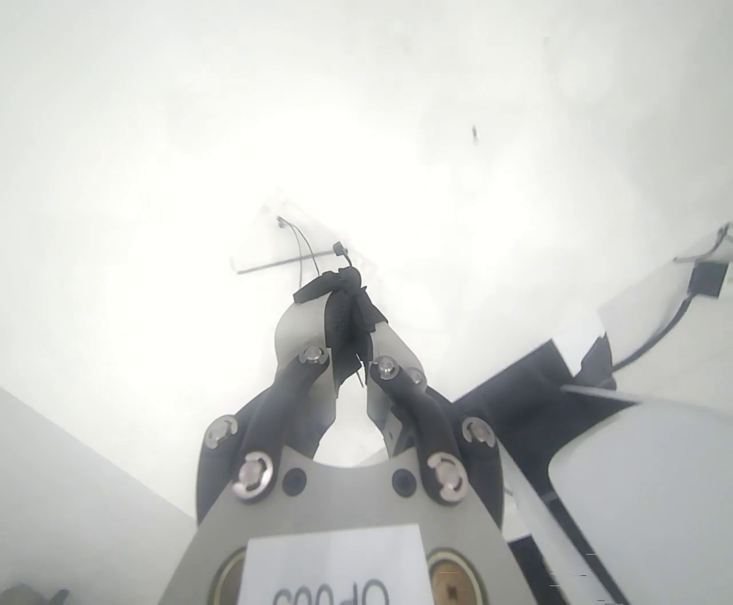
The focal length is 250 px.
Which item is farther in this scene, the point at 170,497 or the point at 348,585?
the point at 170,497

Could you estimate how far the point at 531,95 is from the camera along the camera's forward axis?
0.198 metres

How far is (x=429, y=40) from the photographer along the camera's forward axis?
0.609 ft

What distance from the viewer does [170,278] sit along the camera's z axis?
224mm

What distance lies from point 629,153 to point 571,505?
0.313 meters

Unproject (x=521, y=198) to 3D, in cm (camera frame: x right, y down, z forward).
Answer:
(14.5, -8.8, 22.0)

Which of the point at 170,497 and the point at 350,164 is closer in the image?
the point at 350,164

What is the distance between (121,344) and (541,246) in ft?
1.307

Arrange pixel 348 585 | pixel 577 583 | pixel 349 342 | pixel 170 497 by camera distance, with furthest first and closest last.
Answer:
1. pixel 170 497
2. pixel 577 583
3. pixel 349 342
4. pixel 348 585

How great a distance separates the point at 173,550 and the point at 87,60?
2.034m

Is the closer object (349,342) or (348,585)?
(348,585)

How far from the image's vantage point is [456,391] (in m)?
0.272

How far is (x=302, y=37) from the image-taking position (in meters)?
0.182

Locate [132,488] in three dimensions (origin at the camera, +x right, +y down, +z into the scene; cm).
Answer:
(-104.7, 89.3, 121.3)

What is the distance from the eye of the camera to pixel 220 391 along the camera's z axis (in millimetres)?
257

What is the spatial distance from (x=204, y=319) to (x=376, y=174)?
0.655 feet

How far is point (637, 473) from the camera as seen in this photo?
212 mm

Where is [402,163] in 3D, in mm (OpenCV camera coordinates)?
(41, -111, 207)

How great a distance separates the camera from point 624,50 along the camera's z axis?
0.193 meters

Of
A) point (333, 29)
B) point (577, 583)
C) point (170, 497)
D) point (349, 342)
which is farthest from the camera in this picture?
point (170, 497)

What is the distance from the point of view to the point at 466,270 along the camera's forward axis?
0.771ft

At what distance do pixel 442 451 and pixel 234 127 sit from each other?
0.796 feet

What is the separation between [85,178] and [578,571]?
1.721 ft
